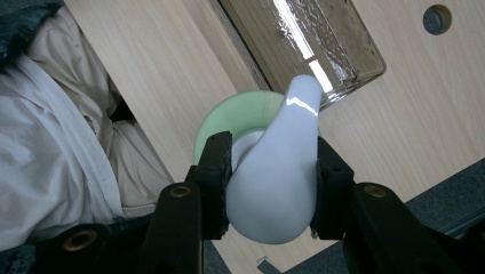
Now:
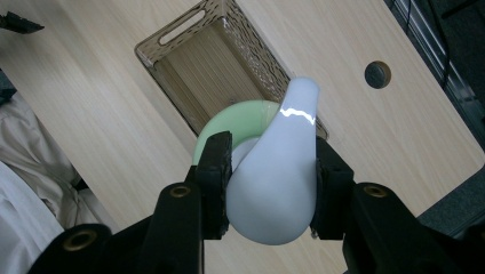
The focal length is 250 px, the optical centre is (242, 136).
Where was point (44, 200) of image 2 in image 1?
[85, 117]
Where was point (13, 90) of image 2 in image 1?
[59, 5]
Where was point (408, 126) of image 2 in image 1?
[462, 77]
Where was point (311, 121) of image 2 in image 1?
moved
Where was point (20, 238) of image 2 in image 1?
[62, 151]
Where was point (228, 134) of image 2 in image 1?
on the gripper
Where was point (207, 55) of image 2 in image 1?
out of view
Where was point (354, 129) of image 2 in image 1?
[403, 75]
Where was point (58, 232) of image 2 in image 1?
[98, 150]
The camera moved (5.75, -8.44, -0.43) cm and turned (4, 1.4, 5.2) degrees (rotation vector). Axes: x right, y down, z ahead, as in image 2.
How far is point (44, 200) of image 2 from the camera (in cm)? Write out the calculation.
Match in image 1: (85, 117)
Lens distortion: small
Without the rotation = (85, 117) rotated by (-4, -1.4, -5.2) degrees = (76, 149)
Parallax in y = 149 - 200 = -51 px
Pixels from centre = 149 - 136 = 13 px
Depth = (focal length * move down - pixels from centre * move ahead) / parallax = (250 * (-8.44) - 13 * (-0.43)) / (-51) = (-2110 - (-5.59)) / (-51) = -2104.41 / (-51) = 41.3 cm
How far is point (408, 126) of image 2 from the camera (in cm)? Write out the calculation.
Match in image 1: (462, 77)
Lens distortion: small
Without the rotation = (462, 77) rotated by (-4, -1.4, -5.2) degrees = (443, 78)
Parallax in y = 78 - 126 = -48 px
Pixels from centre = 78 - 136 = -58 px
Depth = (focal length * move down - pixels from centre * move ahead) / parallax = (250 * (-8.44) - (-58) * (-0.43)) / (-48) = (-2110 - 24.94) / (-48) = -2134.94 / (-48) = 44.5 cm
